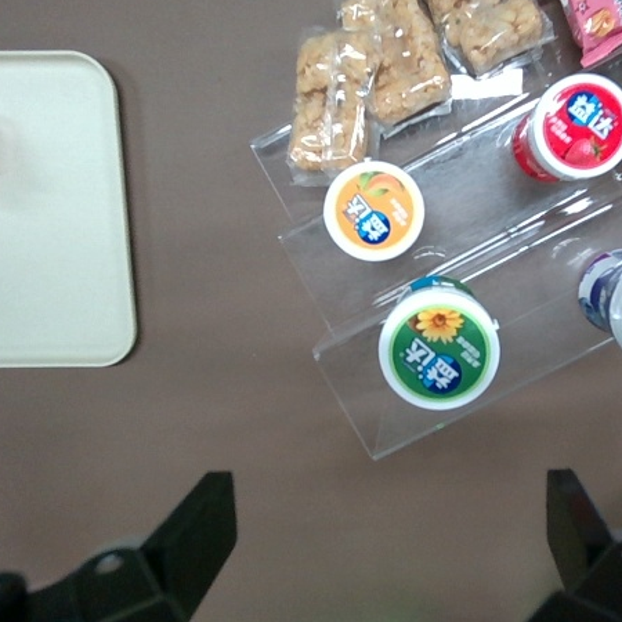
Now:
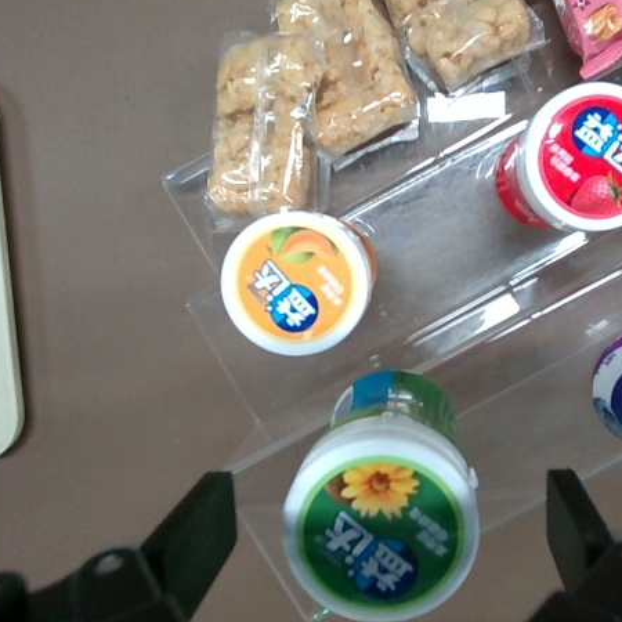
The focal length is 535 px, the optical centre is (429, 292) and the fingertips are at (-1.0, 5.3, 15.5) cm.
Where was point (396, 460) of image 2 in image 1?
[450, 306]
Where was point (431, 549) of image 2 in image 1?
[470, 363]
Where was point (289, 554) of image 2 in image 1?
[383, 363]
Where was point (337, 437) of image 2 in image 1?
[413, 296]
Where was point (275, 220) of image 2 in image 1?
[361, 167]
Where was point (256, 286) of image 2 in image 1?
[348, 212]
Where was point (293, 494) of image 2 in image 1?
[387, 327]
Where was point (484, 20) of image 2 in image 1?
[506, 20]
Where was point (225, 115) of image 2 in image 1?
[303, 93]
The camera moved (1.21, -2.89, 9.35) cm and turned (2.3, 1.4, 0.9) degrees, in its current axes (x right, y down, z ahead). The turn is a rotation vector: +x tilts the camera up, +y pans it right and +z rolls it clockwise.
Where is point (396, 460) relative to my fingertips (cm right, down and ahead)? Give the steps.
Match in image 1: (450, 306)
Lens distortion: small
With the camera's turn undone = (450, 306) rotated by (-2.3, -1.4, -0.9) degrees = (437, 327)
Disparity in y = 327 - 460 = -133 px
Pixels from centre = 327 - 292 = 35 px
Depth = (focal length × move down - pixels from centre × move ahead) / disparity = (535 × (-2.89) - 35 × 9.35) / (-133) = (-1546.15 - 327.25) / (-133) = -1873.4 / (-133) = 14.1 cm
Right of the camera = (x - centre x) × depth / focal length = (396 - 429) × 14.1 / 535 = -0.9 cm
Down from the camera = (y - centre y) × depth / focal length = (460 - 292) × 14.1 / 535 = 4.4 cm
Offset = (right, down, depth) - fingertips = (-0.9, 4.4, 14.1) - (-1.0, 5.3, 15.5) = (0.1, -0.9, -1.4) cm
Between the fingers? maybe
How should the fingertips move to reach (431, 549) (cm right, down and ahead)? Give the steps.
Match in image 1: (470, 363)
Lens distortion: small
With the camera's turn undone = (470, 363) rotated by (-2.3, -1.4, -0.9) degrees = (458, 384)
Disparity in y = 384 - 549 = -165 px
Pixels from centre = 384 - 292 = 92 px
Depth = (focal length × move down - pixels from centre × move ahead) / disparity = (535 × (-2.89) - 92 × 9.35) / (-165) = (-1546.15 - 860.2) / (-165) = -2406.35 / (-165) = 14.6 cm
Right of the camera = (x - centre x) × depth / focal length = (431 - 429) × 14.6 / 535 = 0.1 cm
Down from the camera = (y - centre y) × depth / focal length = (549 - 292) × 14.6 / 535 = 7.0 cm
Offset = (right, down, depth) - fingertips = (0.1, 7.0, 14.6) - (-1.0, 5.3, 15.5) = (1.1, 1.7, -0.9) cm
Between the fingers? maybe
